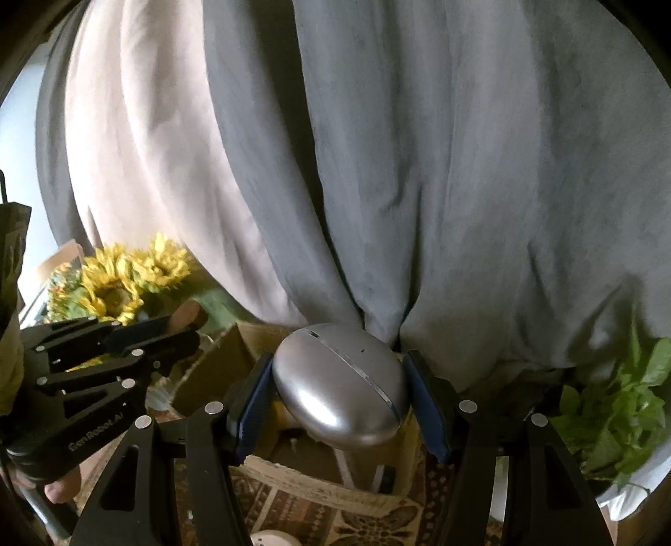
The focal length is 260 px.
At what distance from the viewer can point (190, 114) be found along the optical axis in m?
0.24

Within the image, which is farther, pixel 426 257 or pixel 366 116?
pixel 426 257

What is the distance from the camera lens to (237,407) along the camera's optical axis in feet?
0.24

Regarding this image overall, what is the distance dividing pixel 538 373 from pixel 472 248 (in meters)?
0.27

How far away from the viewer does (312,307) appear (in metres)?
0.28

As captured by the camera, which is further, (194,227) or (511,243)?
(194,227)

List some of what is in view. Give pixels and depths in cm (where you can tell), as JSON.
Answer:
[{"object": "silver egg-shaped case", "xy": [340, 387], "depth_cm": 8.7}, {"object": "patterned cloth", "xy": [356, 516]}, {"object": "green potted plant", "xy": [620, 403]}]

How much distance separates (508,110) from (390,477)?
1.188 feet

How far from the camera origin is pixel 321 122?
17.2 centimetres

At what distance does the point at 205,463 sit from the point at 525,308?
344 mm

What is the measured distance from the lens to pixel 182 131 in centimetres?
23.8

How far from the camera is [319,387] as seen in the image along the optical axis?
0.288 feet

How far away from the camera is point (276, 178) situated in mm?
194

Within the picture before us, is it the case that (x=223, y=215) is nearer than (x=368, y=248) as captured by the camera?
No

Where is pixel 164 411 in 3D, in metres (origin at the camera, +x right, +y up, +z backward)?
(-0.297, -0.206, -0.325)

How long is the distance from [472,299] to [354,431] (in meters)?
0.14

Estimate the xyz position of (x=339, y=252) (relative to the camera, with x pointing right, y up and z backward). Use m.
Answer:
(-0.001, 0.035, -0.247)

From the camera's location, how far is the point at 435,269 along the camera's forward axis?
0.586 ft
